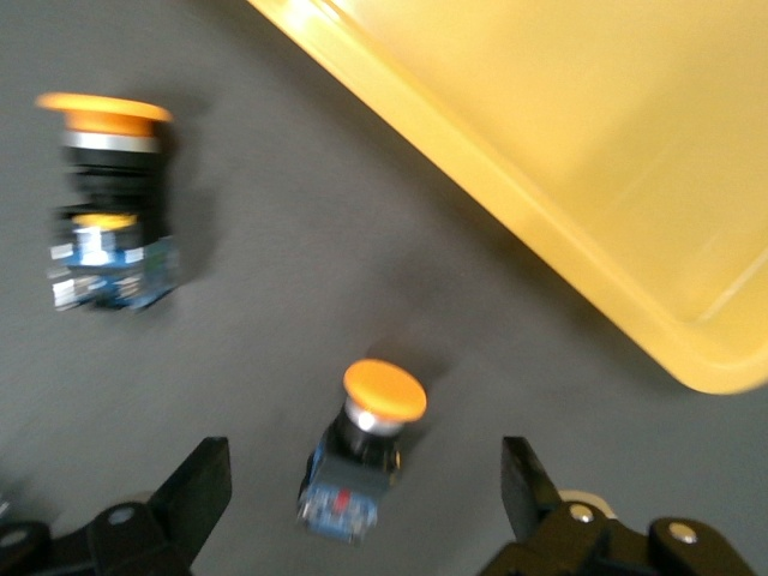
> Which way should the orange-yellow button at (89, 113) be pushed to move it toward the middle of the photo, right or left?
Right.
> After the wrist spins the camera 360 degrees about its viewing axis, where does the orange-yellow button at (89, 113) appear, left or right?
Left.
